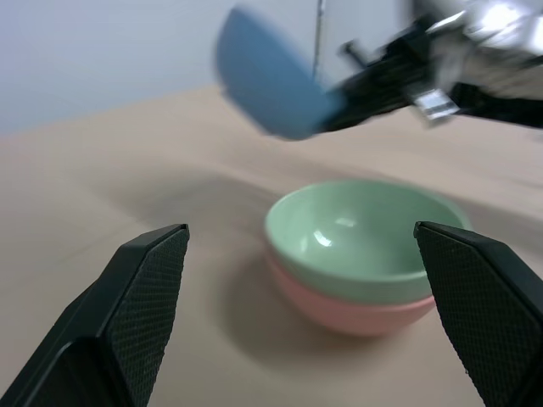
Can you tell if pixel [518, 303] is closer to the camera than pixel [321, 197]? Answer yes or no.
Yes.
how far is it pixel [518, 303] to pixel [178, 239]
0.079 metres.
Give the depth of pixel [502, 77] relative to the camera.
0.275 metres.
What's the z-distance of pixel [178, 239] from the camera?
0.094 metres.
Need depth of pixel [154, 269] from the camera.
0.075 metres.
